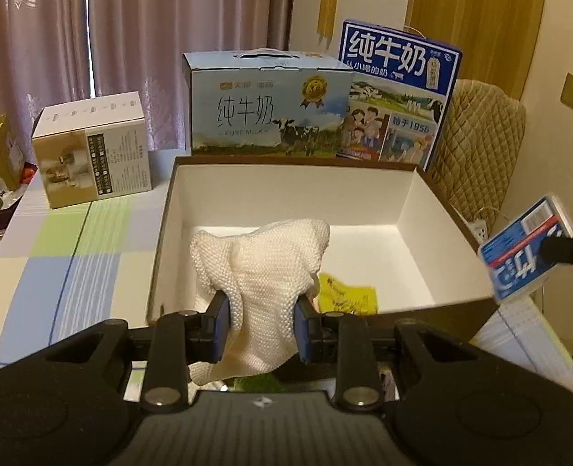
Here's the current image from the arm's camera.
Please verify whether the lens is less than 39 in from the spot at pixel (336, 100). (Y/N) Y.
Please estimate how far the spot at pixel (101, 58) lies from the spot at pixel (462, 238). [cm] The real-world distance between the spot at pixel (101, 58) and the spot at pixel (462, 238) is approximately 139.1 cm.
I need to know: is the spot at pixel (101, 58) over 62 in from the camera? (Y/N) N.
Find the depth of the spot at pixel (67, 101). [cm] From the lens, the spot at pixel (67, 101) is about 115.7 cm away.
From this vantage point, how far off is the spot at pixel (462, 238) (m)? The spot at pixel (462, 238) lies at roughly 0.376 m from the camera.
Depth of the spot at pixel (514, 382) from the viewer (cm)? The spot at pixel (514, 382) appears at a camera distance of 5.8 cm.
